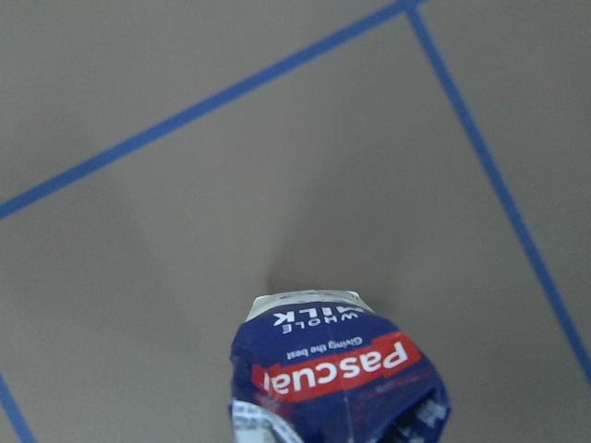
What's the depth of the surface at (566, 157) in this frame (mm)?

Around 349 mm.

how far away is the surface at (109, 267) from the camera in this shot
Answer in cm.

It's about 33.2 cm away.

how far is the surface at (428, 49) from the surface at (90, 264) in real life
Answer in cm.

Roughly 31.7 cm.

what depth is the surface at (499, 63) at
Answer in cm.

Its depth is about 35.0 cm.

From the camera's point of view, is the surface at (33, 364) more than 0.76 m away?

No

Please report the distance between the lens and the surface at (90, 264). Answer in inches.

The camera is 13.0 in from the surface at (90, 264).

